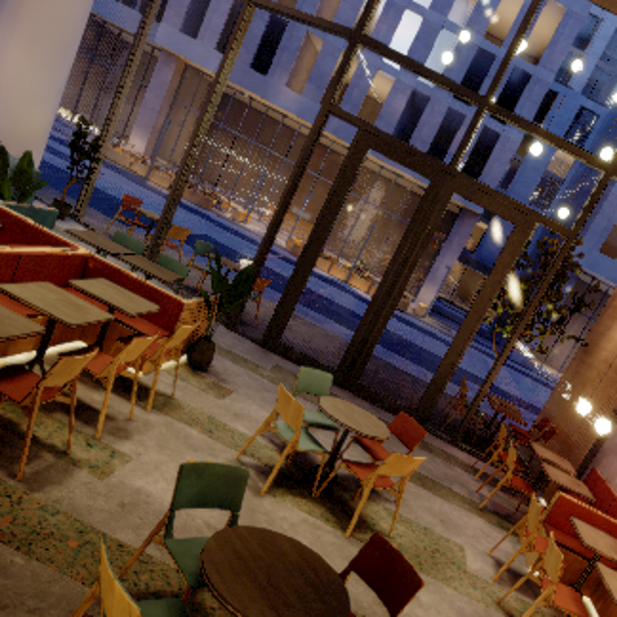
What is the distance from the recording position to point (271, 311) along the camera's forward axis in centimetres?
1275

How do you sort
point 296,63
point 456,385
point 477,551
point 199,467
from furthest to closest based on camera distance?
1. point 296,63
2. point 456,385
3. point 477,551
4. point 199,467

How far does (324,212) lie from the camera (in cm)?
943

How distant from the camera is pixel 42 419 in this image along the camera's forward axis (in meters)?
4.80

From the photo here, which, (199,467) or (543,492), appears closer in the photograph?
(199,467)

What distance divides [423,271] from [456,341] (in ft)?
105

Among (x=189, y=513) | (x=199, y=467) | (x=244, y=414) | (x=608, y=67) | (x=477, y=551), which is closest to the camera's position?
(x=199, y=467)

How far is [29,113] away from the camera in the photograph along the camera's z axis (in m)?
10.9

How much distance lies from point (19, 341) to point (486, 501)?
209 inches

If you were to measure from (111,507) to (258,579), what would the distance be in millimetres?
1773

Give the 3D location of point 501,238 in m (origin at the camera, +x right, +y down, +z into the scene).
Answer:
(17.86, -6.05, 55.87)

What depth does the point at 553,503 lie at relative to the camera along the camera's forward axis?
247 inches

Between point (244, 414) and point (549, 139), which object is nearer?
point (244, 414)

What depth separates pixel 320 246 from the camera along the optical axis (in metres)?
9.48

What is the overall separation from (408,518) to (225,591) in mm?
3791

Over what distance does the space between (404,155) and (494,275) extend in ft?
7.10

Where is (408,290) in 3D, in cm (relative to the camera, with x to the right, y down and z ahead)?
(680, -98, 4075)

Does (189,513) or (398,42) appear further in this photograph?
(398,42)

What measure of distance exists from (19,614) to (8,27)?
32.8ft

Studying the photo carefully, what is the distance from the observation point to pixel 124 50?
43359mm

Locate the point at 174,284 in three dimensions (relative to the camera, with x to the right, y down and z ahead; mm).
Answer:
(-2219, -313, 10785)

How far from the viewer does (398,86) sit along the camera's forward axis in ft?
106

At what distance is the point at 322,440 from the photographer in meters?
6.96
